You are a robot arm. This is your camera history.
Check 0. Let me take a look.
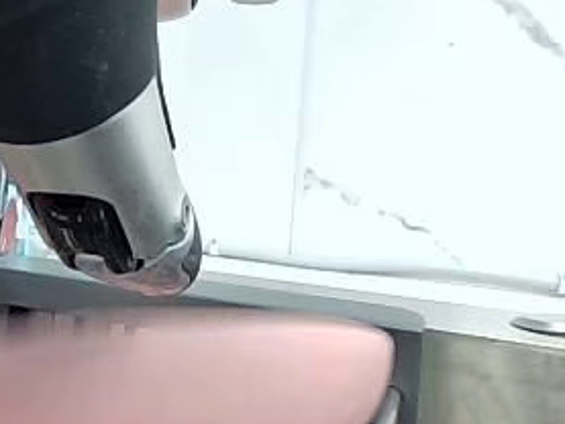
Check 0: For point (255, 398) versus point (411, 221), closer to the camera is point (255, 398).
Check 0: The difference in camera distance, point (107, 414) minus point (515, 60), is -32.8 cm.
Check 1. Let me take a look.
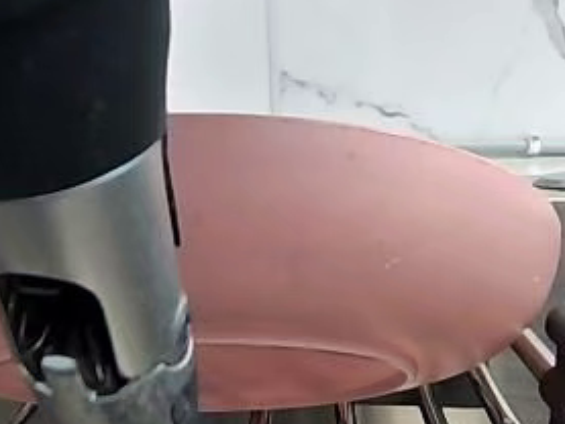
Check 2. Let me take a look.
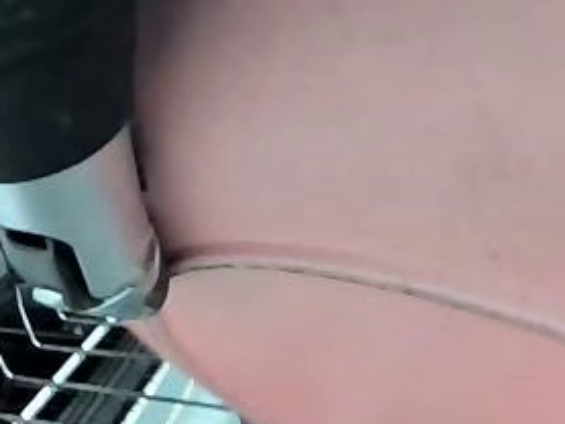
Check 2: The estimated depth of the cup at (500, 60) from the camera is 5.8 cm.
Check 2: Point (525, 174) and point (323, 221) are 2.3 cm apart.
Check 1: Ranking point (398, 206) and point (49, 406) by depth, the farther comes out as point (398, 206).
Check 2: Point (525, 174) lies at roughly 6.1 cm from the camera.
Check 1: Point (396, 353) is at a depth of 11.9 cm.
